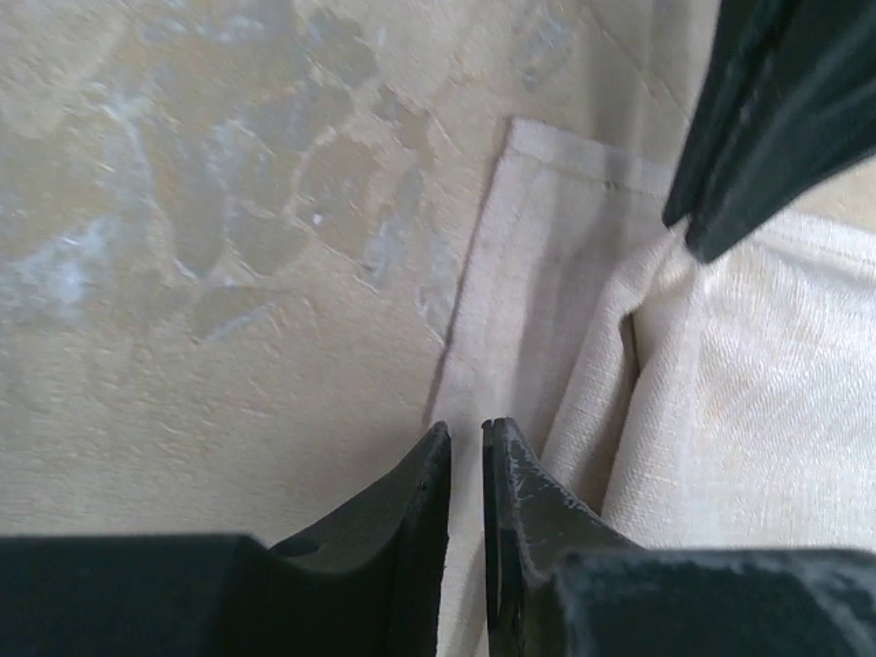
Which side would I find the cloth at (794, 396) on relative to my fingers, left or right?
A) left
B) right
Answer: B)
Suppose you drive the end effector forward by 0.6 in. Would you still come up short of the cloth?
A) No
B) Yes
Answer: B)
